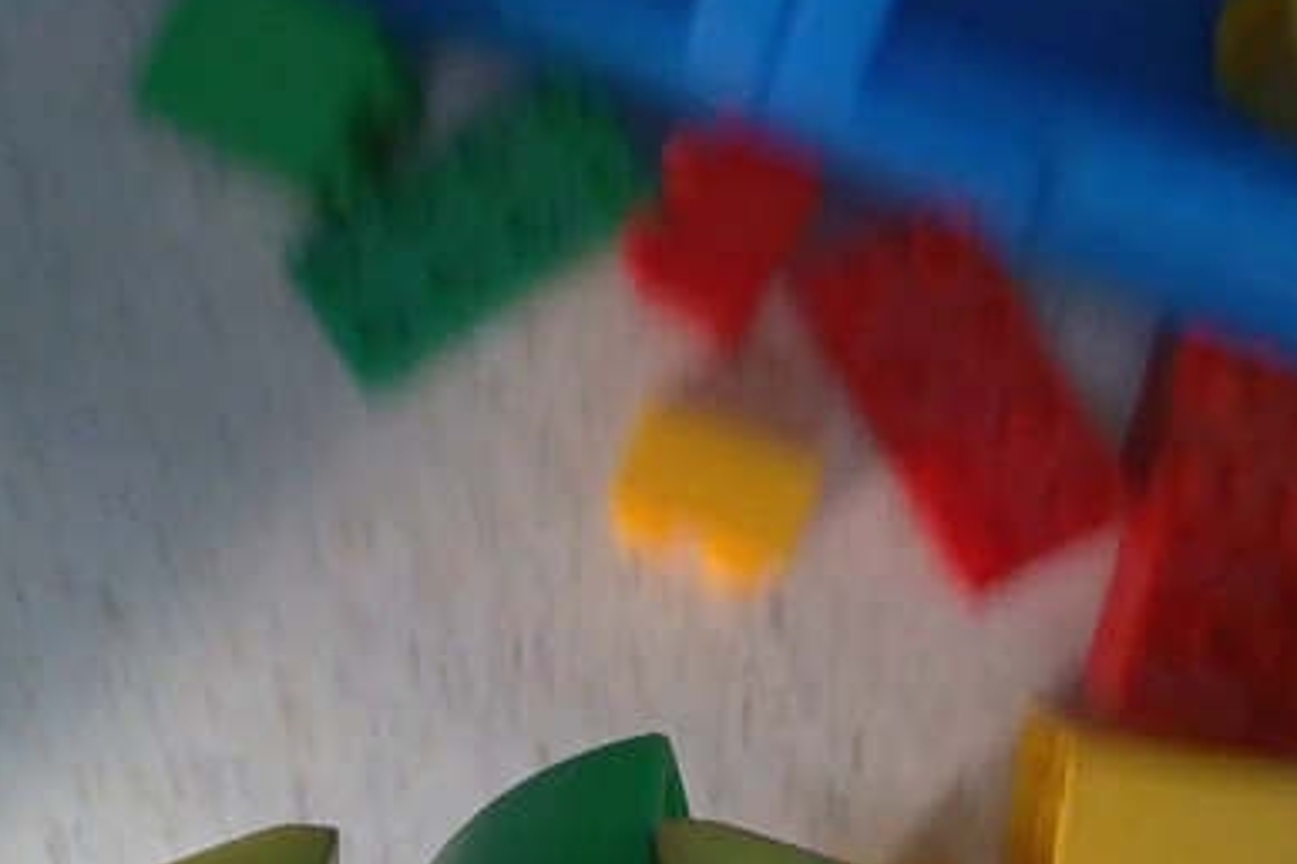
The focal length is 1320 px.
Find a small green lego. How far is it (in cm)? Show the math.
Position in the image: (535, 183)
Edges: (323, 325), (618, 125)
Size in the image = √((618 - 323)² + (325 - 125)²) = 356 px
True size ≈ 6.3 cm
Distance from the camera = focal length · true size / size in the image = 1320 · 6.3 / 356 = 23.4 cm
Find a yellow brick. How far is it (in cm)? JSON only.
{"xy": [1170, 858], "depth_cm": 19.8}
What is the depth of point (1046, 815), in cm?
21.0
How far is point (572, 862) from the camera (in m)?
0.087
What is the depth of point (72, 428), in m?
0.262
